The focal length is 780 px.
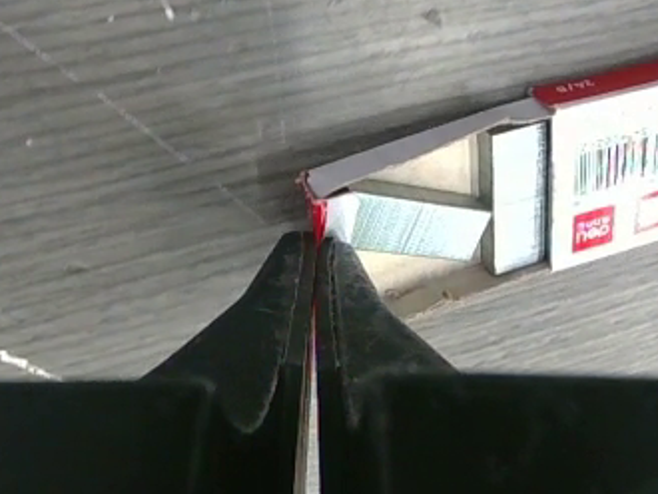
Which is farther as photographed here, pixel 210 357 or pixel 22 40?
pixel 22 40

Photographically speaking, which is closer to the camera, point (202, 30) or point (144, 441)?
point (144, 441)

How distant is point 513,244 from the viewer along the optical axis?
163 mm

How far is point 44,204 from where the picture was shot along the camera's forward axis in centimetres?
13.9

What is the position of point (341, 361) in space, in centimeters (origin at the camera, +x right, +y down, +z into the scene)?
(0.1, 1.2, 8.8)

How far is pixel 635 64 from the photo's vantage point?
0.528 feet

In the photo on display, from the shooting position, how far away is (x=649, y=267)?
0.634ft

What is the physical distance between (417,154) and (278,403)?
0.082 metres

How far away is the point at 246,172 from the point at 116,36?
0.115ft

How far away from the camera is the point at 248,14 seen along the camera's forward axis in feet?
0.433

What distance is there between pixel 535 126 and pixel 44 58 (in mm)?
91

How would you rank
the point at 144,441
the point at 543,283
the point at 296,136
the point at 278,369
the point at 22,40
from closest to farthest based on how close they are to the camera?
the point at 144,441, the point at 278,369, the point at 22,40, the point at 296,136, the point at 543,283

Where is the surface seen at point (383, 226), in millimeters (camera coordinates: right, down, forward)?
(10, -4, 150)

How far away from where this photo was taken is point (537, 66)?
154mm

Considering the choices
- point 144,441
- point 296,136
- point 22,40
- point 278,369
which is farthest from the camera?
point 296,136

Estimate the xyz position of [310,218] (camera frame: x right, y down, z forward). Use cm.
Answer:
(-0.4, -0.6, 14.5)

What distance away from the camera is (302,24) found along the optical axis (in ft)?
0.445

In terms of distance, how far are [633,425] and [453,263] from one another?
0.131 meters

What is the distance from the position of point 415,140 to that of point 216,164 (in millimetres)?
38

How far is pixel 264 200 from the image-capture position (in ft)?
0.499

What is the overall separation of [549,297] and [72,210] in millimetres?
111

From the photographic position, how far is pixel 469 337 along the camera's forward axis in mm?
187

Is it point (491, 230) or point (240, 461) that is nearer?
point (240, 461)
